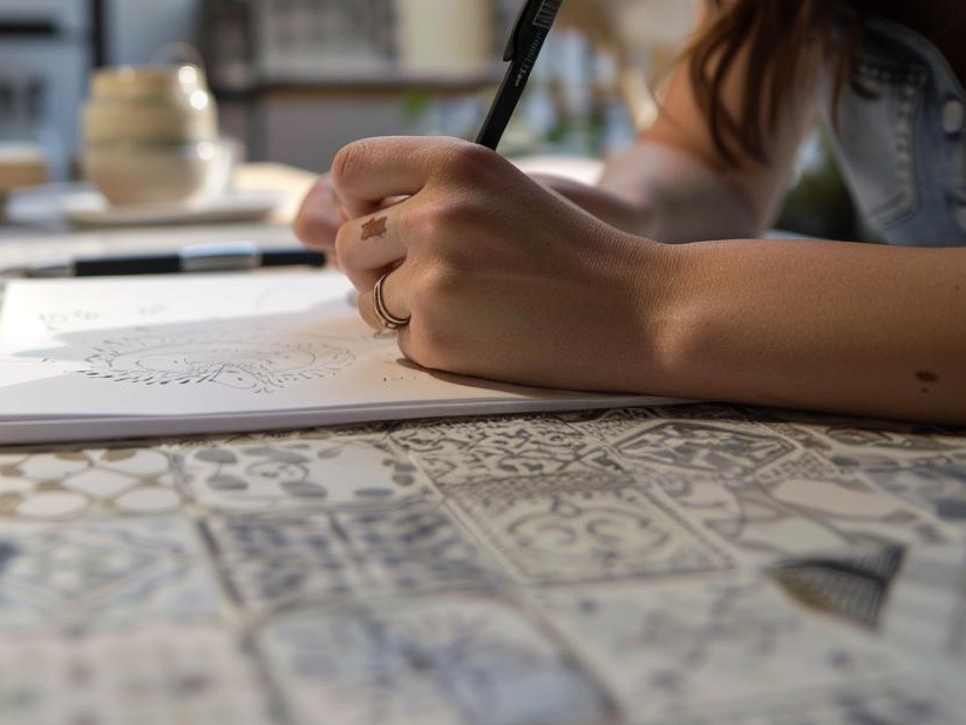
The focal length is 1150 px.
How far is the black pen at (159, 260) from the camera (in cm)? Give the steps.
Edge pixels: (0, 272), (322, 252)
Real size parallel to the image plane ≈ 21.3 cm
Size in the image = √((322 − 0)² + (272 − 252)²) = 323 px
Depth = focal length × real size ÷ size in the image = 1150 × 21.3 ÷ 323 = 75.8 cm
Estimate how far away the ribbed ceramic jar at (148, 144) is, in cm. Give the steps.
Edge pixels: (80, 156), (235, 156)
Real size parallel to the image plane ≈ 14.0 cm
Size in the image = 235 − 80 = 155 px
Depth = focal length × real size ÷ size in the image = 1150 × 14.0 ÷ 155 = 103.9 cm
